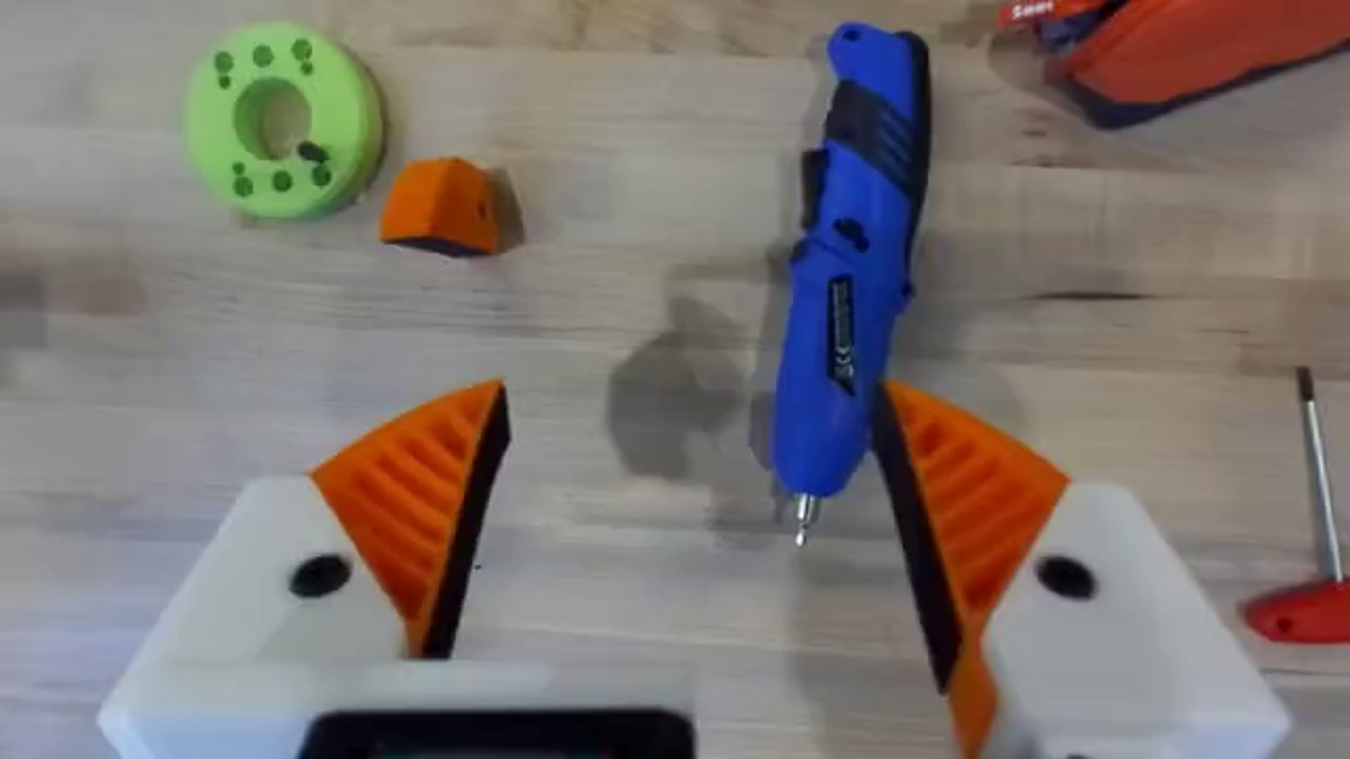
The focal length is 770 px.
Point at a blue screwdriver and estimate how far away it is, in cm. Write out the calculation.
Position in the image: (865, 176)
Edges: (791, 279), (910, 294)
Span in pixels = √((910 − 791)² + (294 − 279)²) = 120 px
Physical span ≈ 5.2 cm
Depth = focal length × physical span ÷ span in pixels = 770 × 5.2 ÷ 120 = 33.4 cm
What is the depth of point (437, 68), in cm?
36.8
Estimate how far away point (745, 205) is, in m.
0.365
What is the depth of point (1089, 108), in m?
0.351
